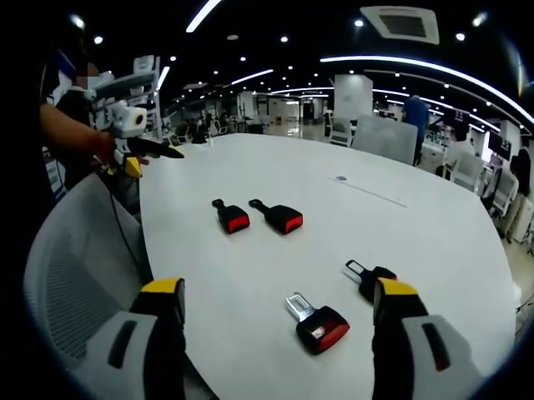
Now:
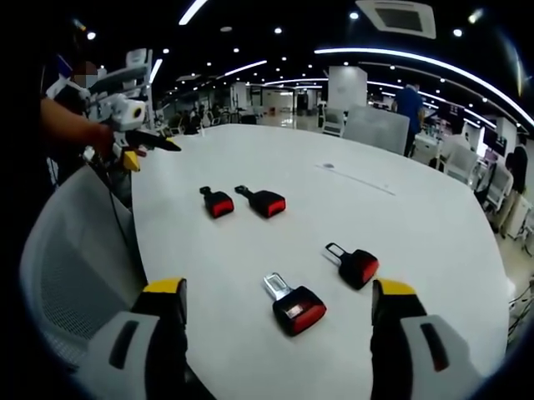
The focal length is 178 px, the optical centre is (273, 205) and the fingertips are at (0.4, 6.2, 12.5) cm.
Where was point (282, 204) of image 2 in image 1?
[299, 220]
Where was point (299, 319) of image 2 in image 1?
[324, 339]
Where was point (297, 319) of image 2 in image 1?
[322, 339]
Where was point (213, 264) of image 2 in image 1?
[230, 282]
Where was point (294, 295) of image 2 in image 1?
[318, 315]
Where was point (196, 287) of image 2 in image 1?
[213, 304]
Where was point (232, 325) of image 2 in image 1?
[254, 345]
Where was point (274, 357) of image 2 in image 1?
[299, 375]
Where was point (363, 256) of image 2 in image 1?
[383, 273]
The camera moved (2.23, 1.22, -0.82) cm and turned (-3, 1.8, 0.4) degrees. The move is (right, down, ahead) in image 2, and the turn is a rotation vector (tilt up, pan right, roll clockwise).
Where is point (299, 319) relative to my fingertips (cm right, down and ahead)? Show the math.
Same point in image 1: (324, 339)
Lens distortion: too large to triangulate
Depth ≈ 15.4 cm
Right of the camera ≈ 2.6 cm
Down from the camera ≈ 11.7 cm
Offset = (right, down, depth) - fingertips = (2.6, 11.7, 15.4) - (0.4, 6.2, 12.5) = (2.2, 5.5, 2.9) cm
Between the fingers? no
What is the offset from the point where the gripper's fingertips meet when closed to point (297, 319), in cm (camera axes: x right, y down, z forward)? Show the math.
Same point in image 1: (322, 339)
Lens distortion: too large to triangulate
Depth ≈ 15.4 cm
Right of the camera ≈ 2.4 cm
Down from the camera ≈ 11.6 cm
Offset = (right, down, depth) - fingertips = (2.4, 11.6, 15.4) - (0.4, 6.2, 12.5) = (2.0, 5.4, 2.9) cm
Between the fingers? no
